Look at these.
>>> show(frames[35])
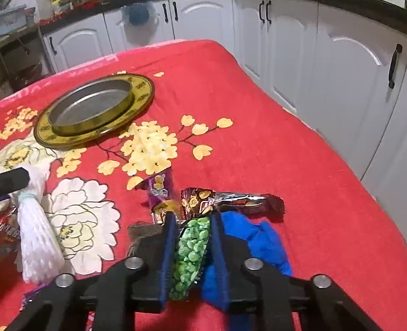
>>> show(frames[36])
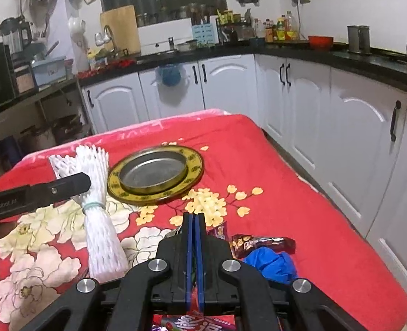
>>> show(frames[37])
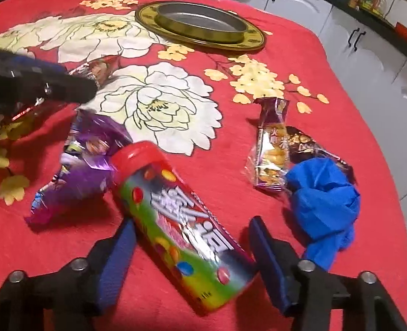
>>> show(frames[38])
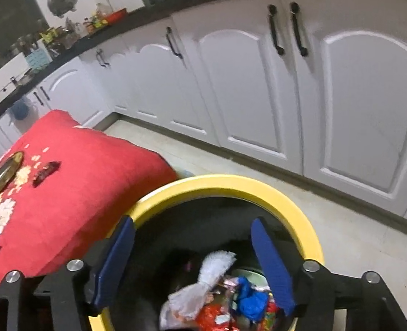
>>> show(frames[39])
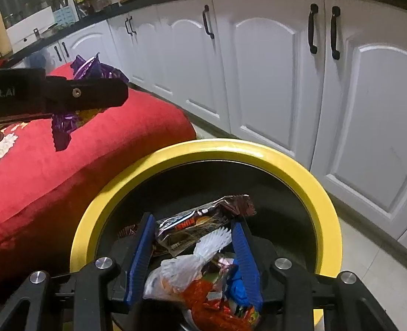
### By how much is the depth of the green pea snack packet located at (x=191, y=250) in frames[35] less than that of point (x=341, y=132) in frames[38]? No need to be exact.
40 cm

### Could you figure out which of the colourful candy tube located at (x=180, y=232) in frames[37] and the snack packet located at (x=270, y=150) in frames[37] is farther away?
The snack packet

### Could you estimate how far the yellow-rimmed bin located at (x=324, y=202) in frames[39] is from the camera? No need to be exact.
20 cm

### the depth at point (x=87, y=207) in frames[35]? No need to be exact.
18 cm

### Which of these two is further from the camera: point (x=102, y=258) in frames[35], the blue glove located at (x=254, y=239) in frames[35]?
Point (x=102, y=258) in frames[35]

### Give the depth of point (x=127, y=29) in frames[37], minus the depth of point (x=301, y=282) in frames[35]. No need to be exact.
15 cm

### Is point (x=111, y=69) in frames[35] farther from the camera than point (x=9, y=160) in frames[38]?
No

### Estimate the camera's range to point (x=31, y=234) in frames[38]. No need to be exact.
24 cm

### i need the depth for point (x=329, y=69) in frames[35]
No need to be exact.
67 cm

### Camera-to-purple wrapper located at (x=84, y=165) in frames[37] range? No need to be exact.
9 cm

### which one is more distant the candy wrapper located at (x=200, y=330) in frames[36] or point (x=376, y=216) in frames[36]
Point (x=376, y=216) in frames[36]

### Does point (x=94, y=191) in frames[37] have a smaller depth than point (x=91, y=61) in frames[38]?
Yes

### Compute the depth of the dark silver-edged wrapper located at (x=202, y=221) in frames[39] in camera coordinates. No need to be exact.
11 cm

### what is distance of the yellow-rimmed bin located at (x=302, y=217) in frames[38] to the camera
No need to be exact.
21 cm

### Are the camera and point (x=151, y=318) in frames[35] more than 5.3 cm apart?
Yes

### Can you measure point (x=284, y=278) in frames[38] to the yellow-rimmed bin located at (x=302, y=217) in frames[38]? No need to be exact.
16 cm

